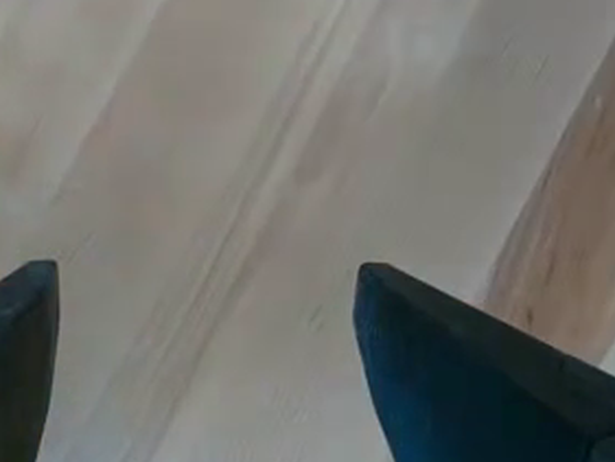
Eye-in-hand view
| lens-to-surface at (49, 441) distance | 9.0 inches |
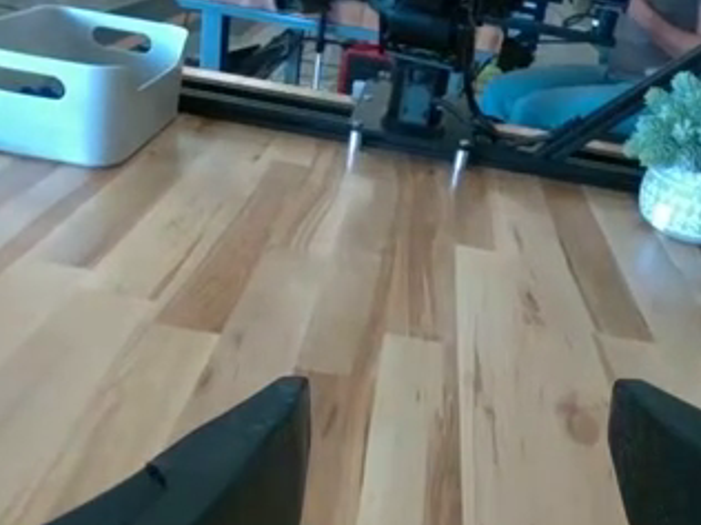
| lens-to-surface at (296, 229) distance | 21.5 inches |
